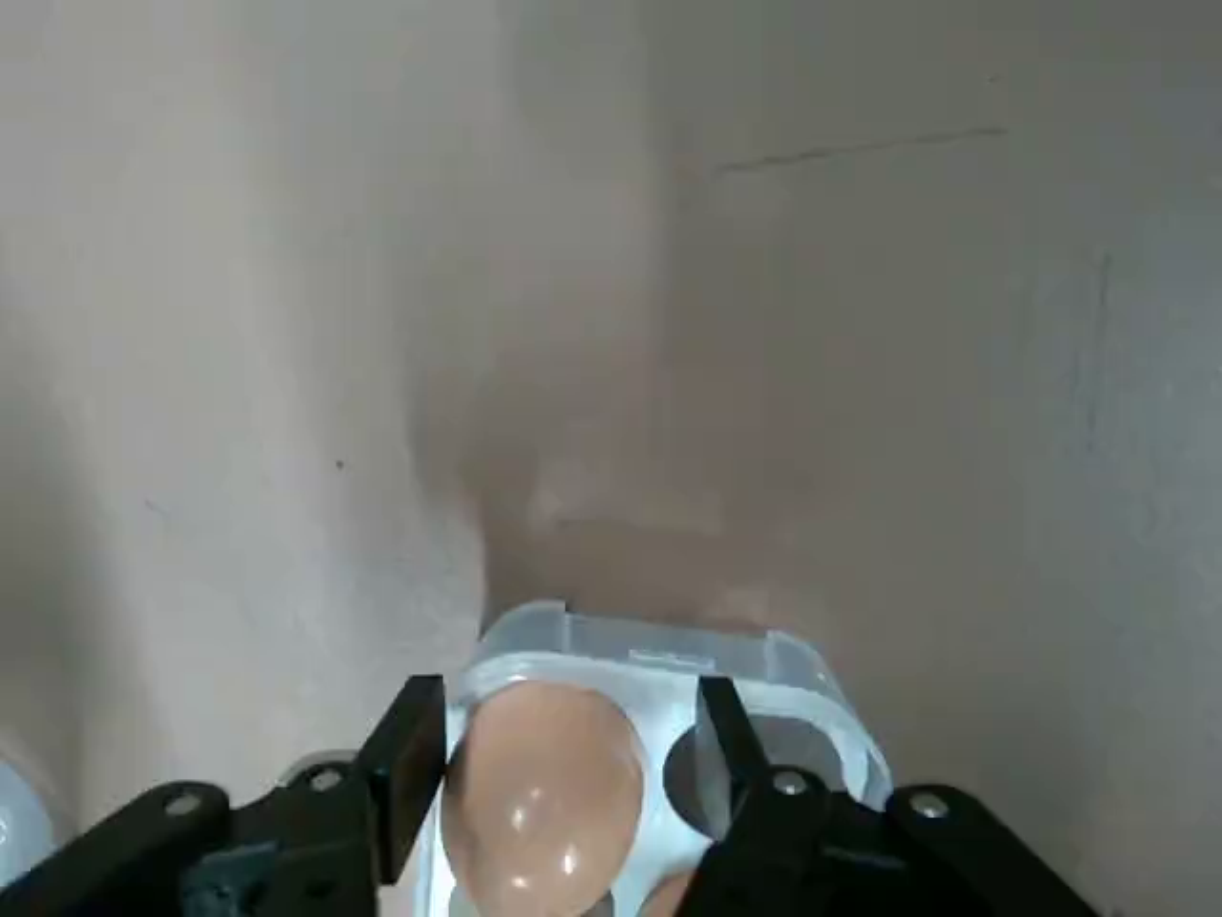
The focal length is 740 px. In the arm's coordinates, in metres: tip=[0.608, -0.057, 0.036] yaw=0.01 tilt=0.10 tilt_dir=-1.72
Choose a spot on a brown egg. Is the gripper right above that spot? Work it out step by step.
Brown egg: at (547, 774)
Spot straight below the gripper: (575, 709)
Offset right in the image ≈ -0.003 m
Offset up in the image ≈ 0.000 m
Image right, in the arm's axes = (cos(yaw), sin(yaw)) = (cos(0.01), sin(0.01)) = (1.000, 0.010)
Image up, in the arm's axes = (-sin(yaw), cos(yaw)) = (-0.010, 1.000)
Move = offset right · image right + offset up · image up = -0.003 · (1.000, 0.010) + 0.000 · (-0.010, 1.000) = (-0.003, 0.000) m
Target = tip + move = (0.608, -0.057) + (-0.003, 0.000) = (0.605, -0.057) m
Distance to move = √((-0.003)² + 0.000²) = 0.003 m
Lined up (within 0.02 m)? 0.003 < 0.02, so yes
